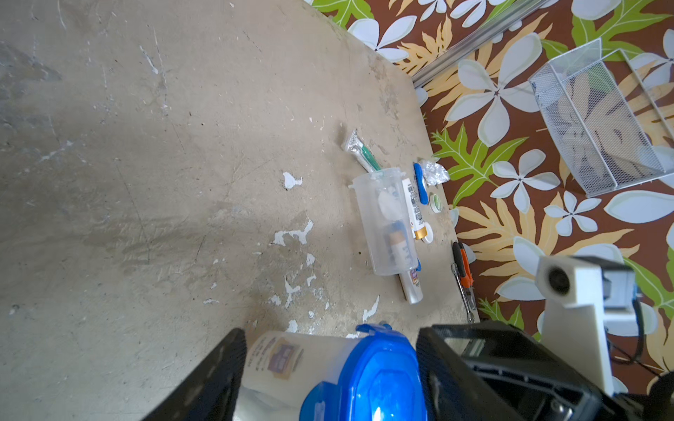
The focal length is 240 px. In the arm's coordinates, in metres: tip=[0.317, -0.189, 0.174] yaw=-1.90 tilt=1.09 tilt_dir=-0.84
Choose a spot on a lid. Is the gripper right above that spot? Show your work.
Lid: pixel (377, 391)
Going straight down, the gripper lands at: (206, 330)
Offset right in the image ≈ 0.049 m
Offset up in the image ≈ -0.027 m
Image right, in the arm's axes = (cos(yaw), sin(yaw)) = (cos(-1.90), sin(-1.90)) = (-0.323, -0.946)
Image up, in the arm's axes = (-sin(yaw), cos(yaw)) = (0.946, -0.323)
Move = offset right × image right + offset up × image up = 0.049 × (-0.323, -0.946) + (-0.027) × (0.946, -0.323) = (-0.041, -0.038) m
Target = tip + move = (0.317, -0.189) + (-0.041, -0.038) = (0.276, -0.227) m
Length of the move = √((-0.041)² + (-0.038)²) = 0.056 m
Lined up (within 0.02 m)? 0.056 ≥ 0.02, so no
